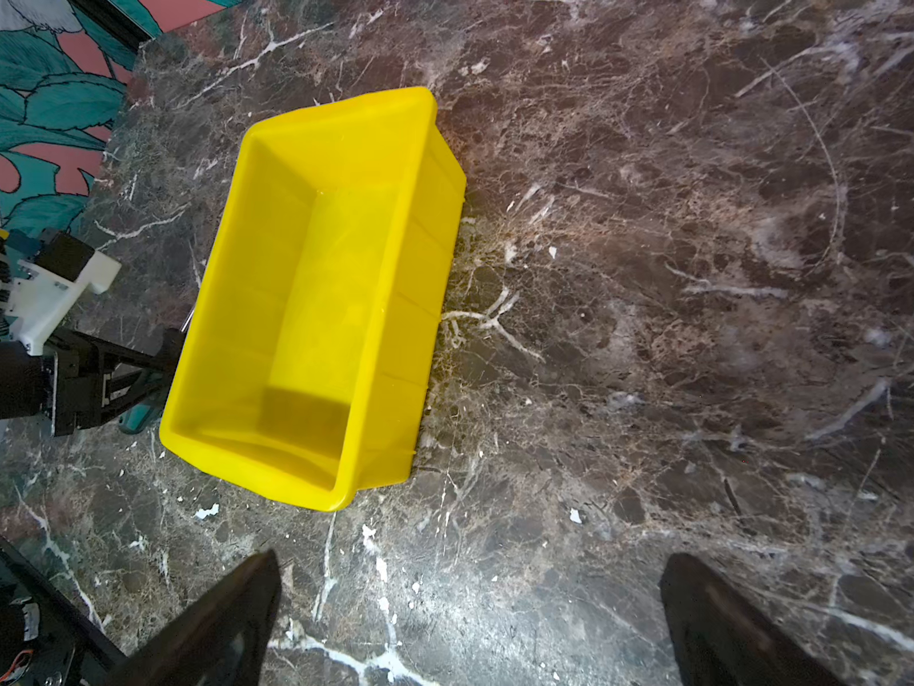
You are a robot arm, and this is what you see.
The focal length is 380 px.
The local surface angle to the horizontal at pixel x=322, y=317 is 5 degrees.
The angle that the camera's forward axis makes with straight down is 29 degrees.
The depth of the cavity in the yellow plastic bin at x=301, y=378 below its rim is 70 millimetres.
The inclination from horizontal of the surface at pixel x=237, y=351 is 90 degrees.
